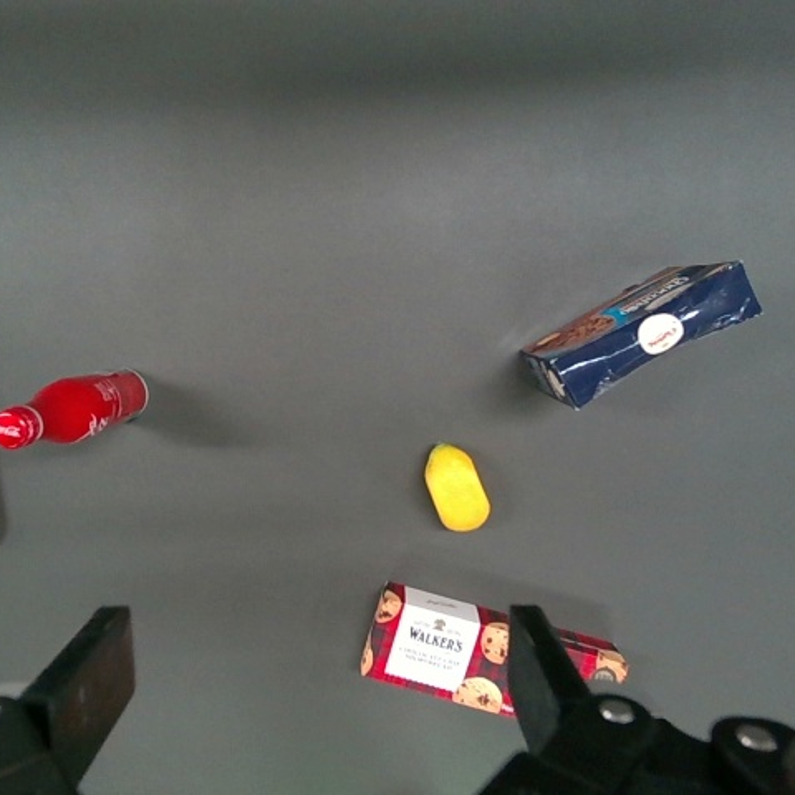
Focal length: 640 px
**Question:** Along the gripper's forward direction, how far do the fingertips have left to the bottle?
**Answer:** around 32 cm

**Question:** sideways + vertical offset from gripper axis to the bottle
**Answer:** left 20 cm, then up 0 cm

